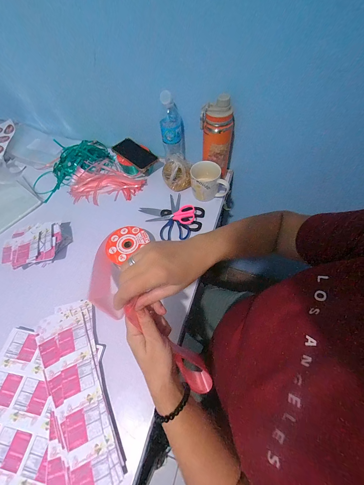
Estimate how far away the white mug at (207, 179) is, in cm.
59.7
